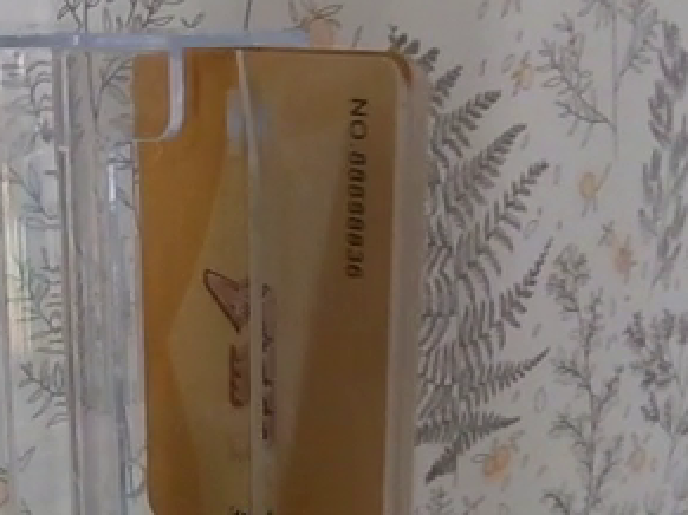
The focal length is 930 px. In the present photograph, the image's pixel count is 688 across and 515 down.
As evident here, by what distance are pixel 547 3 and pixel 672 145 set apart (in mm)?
100

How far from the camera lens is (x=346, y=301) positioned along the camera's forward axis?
12.9cm

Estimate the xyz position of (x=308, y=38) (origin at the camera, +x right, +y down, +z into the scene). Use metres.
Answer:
(-0.010, -0.061, 0.256)

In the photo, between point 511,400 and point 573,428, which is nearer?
point 511,400

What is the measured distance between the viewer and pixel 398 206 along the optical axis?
123 mm

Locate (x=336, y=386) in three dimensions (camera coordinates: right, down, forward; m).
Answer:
(-0.001, 0.018, 0.133)

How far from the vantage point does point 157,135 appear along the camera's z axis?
0.144m

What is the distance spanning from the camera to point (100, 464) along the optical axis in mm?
242

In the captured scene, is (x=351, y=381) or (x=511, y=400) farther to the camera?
(x=511, y=400)

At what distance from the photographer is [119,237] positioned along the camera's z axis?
231 mm

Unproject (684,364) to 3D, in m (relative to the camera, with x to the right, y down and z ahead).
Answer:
(0.149, 0.047, 0.427)

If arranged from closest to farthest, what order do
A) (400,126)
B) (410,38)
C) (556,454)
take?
(400,126), (410,38), (556,454)

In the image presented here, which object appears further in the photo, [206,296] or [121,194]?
[121,194]

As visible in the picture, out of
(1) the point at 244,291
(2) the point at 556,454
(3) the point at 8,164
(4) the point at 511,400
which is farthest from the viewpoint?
(2) the point at 556,454

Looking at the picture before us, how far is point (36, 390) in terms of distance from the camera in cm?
22.5

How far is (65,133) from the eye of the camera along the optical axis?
0.708 ft

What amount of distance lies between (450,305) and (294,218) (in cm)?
19.4

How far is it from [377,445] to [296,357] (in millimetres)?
17

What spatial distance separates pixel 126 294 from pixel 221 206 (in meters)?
0.105

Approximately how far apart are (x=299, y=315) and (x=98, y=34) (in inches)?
4.54

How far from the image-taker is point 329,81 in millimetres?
124

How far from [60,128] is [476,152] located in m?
0.147

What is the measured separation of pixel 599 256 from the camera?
1.209 ft
